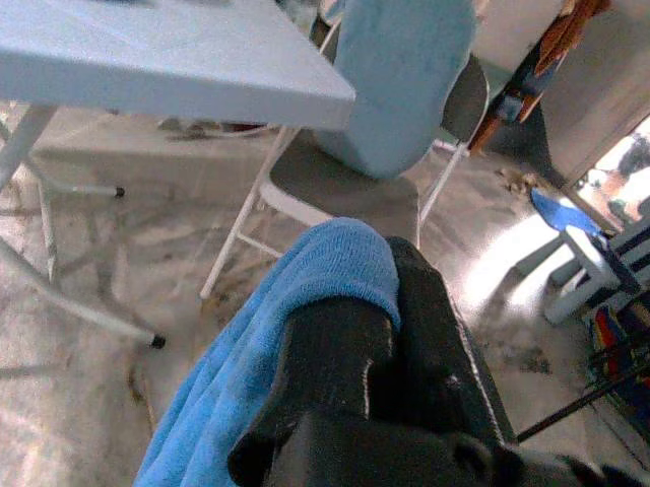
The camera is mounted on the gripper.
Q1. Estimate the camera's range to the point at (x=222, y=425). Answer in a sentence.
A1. Measured from the camera, the point at (x=222, y=425) is 7 cm away.

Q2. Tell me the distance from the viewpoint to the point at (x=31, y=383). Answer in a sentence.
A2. The distance between the lens and the point at (x=31, y=383) is 81 cm.

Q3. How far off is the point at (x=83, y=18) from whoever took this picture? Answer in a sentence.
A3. The point at (x=83, y=18) is at a depth of 39 cm.

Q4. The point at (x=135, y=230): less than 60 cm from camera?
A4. No

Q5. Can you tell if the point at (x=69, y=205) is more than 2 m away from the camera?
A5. No

